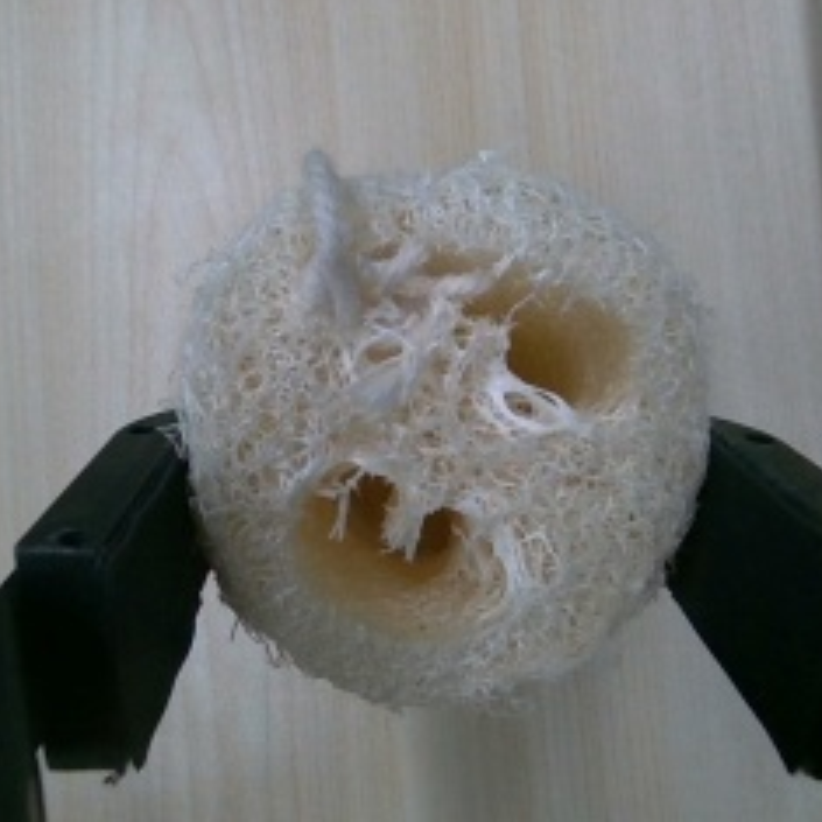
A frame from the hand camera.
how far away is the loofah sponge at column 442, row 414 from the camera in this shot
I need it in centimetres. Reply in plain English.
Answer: About 6.9 cm from the camera.
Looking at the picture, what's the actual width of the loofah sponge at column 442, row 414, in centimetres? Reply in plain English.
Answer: I'd say 4.9 cm.
